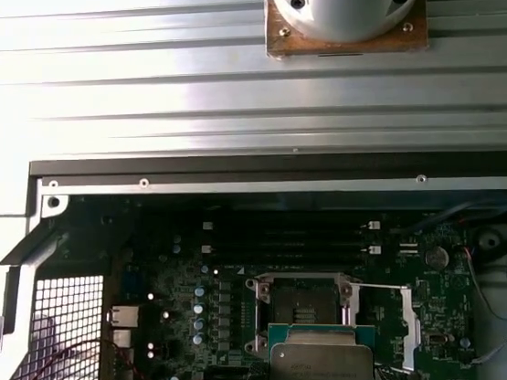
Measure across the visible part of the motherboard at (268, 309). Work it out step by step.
True size ≈ 30.0 cm
Edge pixels: (118, 302), (471, 319)
Size in pixels = √((471 − 118)² + (319 − 302)²) = 353 px
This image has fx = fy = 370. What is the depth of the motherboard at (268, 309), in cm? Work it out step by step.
Distance from the camera = focal length × true size ÷ size in pixels = 370 × 30.0 ÷ 353 = 31.4 cm
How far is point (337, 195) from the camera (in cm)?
26.0
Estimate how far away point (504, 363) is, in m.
0.31
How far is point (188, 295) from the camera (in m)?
0.33
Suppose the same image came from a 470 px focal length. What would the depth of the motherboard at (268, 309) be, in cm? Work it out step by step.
Distance from the camera = focal length × true size ÷ size in pixels = 470 × 30.0 ÷ 353 = 39.9 cm
